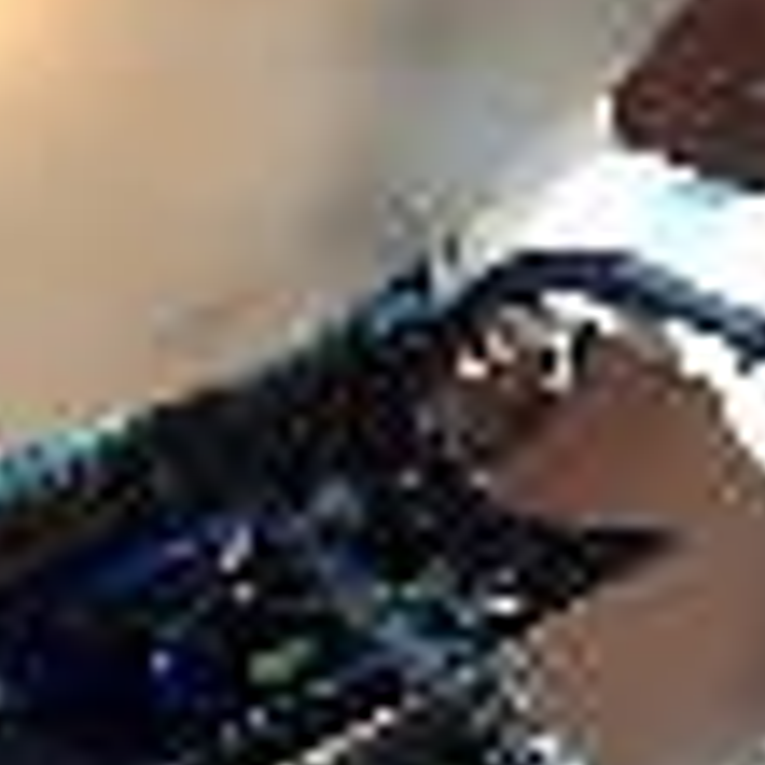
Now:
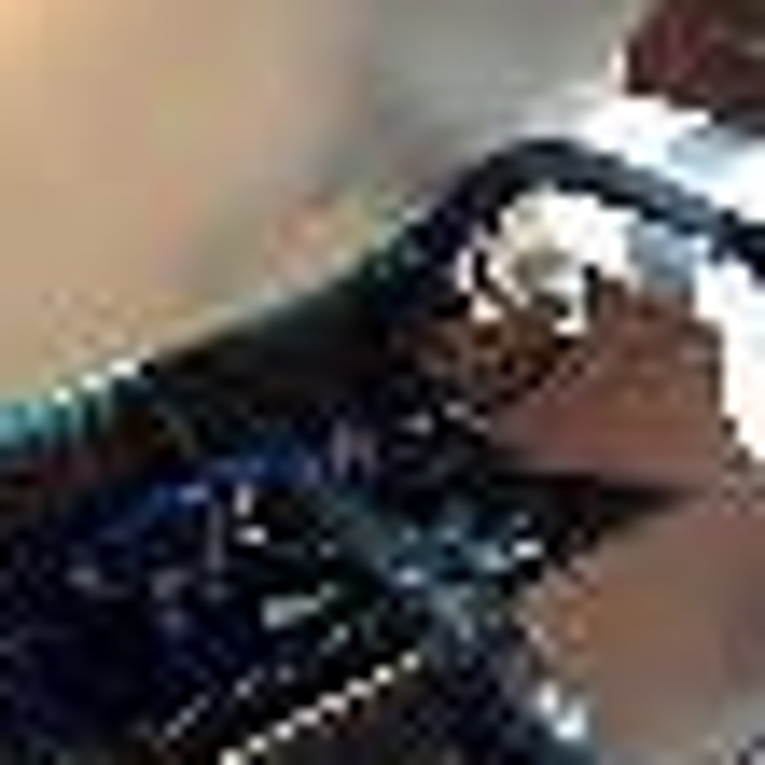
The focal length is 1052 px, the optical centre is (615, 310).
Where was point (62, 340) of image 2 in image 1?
[54, 397]
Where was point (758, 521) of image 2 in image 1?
[763, 565]
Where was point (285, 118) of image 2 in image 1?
[278, 181]
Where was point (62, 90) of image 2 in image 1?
[57, 146]
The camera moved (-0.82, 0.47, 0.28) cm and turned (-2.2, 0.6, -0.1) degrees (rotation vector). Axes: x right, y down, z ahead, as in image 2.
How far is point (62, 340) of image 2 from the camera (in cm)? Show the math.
Same point in image 1: (54, 397)
Lens distortion: too large to triangulate
Estimated depth ≈ 36.9 cm
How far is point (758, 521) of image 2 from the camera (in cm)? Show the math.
Same point in image 1: (763, 565)
Lens distortion: small
Without the rotation = (763, 565) rotated by (2.2, -0.6, 0.1) degrees = (750, 523)
Shift in x = 750 - 758 = -8 px, too small to triangulate
Estimated depth ≈ 267.4 cm
